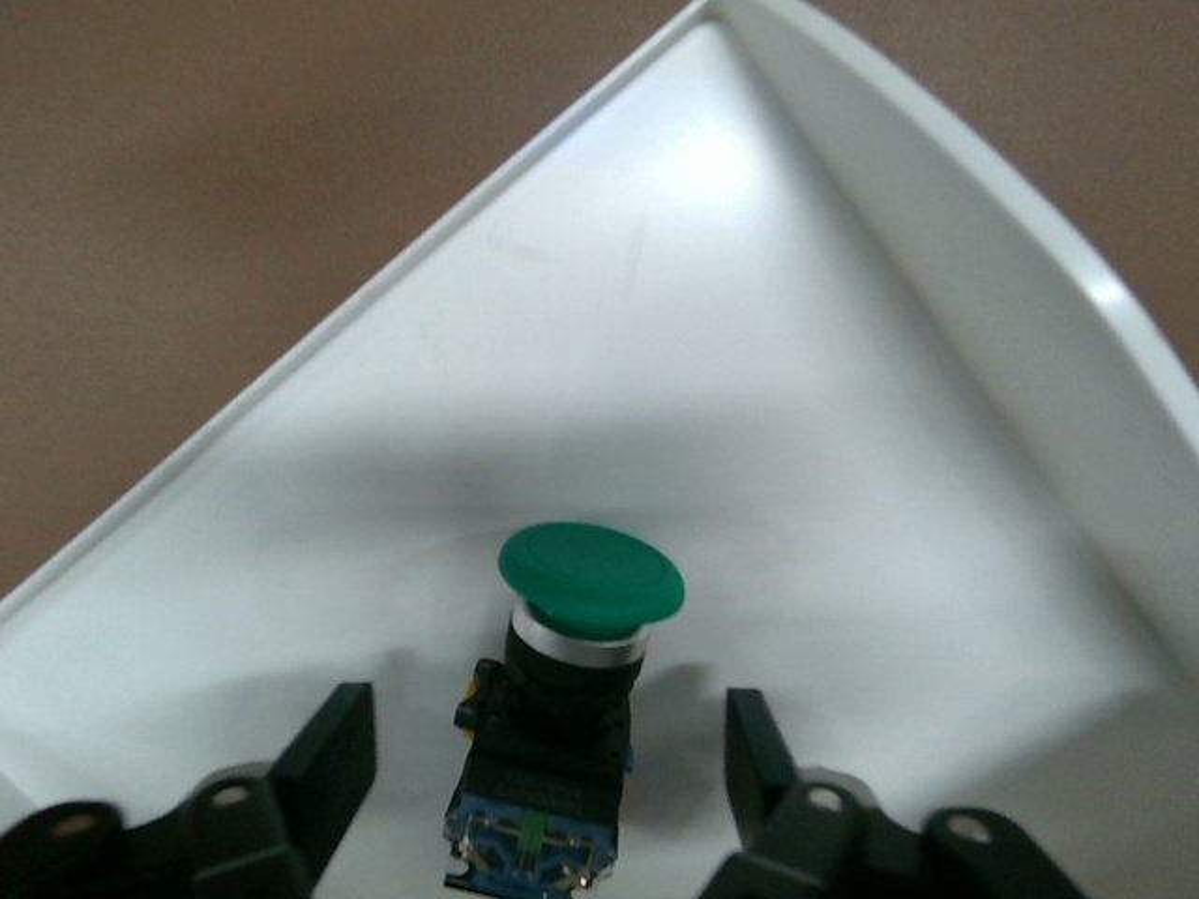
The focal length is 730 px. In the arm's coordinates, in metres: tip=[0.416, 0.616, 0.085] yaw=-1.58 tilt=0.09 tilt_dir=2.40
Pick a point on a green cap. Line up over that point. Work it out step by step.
Green cap: pixel (592, 581)
Going straight down, the gripper lands at: (556, 716)
Offset right in the image: about 0.008 m
Offset up in the image: about 0.029 m
Image right, in the arm's axes = (cos(yaw), sin(yaw)) = (cos(-1.58), sin(-1.58)) = (-0.009, -1.000)
Image up, in the arm's axes = (-sin(yaw), cos(yaw)) = (1.000, -0.009)
Move = offset right * image right + offset up * image up = 0.008 * (-0.009, -1.000) + 0.029 * (1.000, -0.009) = (0.029, -0.008) m
Goal = tip + move = (0.416, 0.616) + (0.029, -0.008) = (0.445, 0.608) m
Distance to move = sqrt(0.029^2 + (-0.008)^2) = 0.030 m
Lined up to begin with (within 0.02 m)? 0.030 >= 0.02, so no
